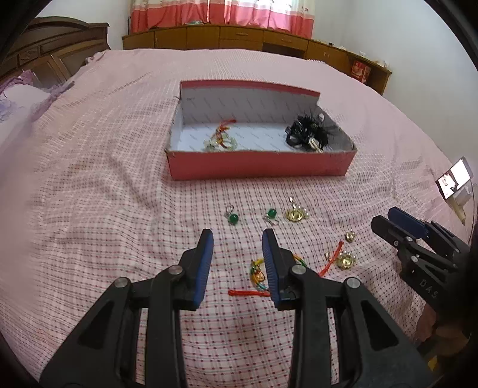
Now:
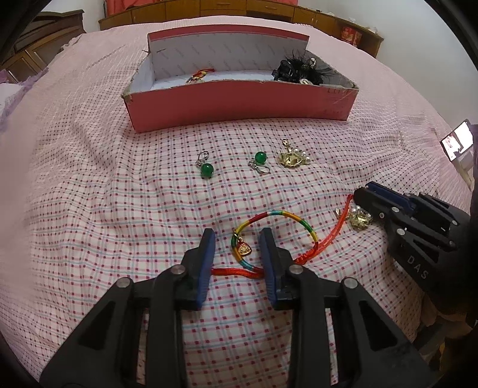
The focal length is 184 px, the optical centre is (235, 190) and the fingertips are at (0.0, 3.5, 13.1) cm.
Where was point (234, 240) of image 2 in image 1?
[253, 269]
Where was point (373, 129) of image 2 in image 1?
[367, 181]
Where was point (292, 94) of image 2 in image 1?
[300, 161]
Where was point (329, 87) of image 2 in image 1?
[331, 152]
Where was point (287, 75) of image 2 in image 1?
[298, 134]
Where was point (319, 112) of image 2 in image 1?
[321, 172]
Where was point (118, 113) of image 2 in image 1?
[154, 157]
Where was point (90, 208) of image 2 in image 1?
[137, 241]
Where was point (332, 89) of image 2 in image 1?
[333, 154]
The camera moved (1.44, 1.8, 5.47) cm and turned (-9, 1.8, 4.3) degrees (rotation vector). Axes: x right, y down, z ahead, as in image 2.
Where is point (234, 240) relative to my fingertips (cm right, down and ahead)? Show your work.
In image 1: (253, 269)
Lens distortion: too large to triangulate
Depth by eye ≈ 10.7 cm
Right of the camera = (x − centre x) × depth ÷ focal length = (234 − 235) × 10.7 ÷ 184 = -0.1 cm
Down from the camera = (y − centre y) × depth ÷ focal length = (240 − 190) × 10.7 ÷ 184 = 2.9 cm
Offset = (right, down, depth) − fingertips = (-0.1, 2.9, 10.7) − (0.0, 3.5, 13.1) = (-0.1, -0.6, -2.4) cm
Between the fingers? maybe
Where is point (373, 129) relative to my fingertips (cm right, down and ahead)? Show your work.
In image 1: (367, 181)
Lens distortion: too large to triangulate
Depth by eye ≈ 20.6 cm
Right of the camera ≈ 20.6 cm
Down from the camera ≈ -9.3 cm
Offset = (right, down, depth) − fingertips = (20.6, -9.3, 20.6) − (0.0, 3.5, 13.1) = (20.6, -12.8, 7.5) cm
Between the fingers? no
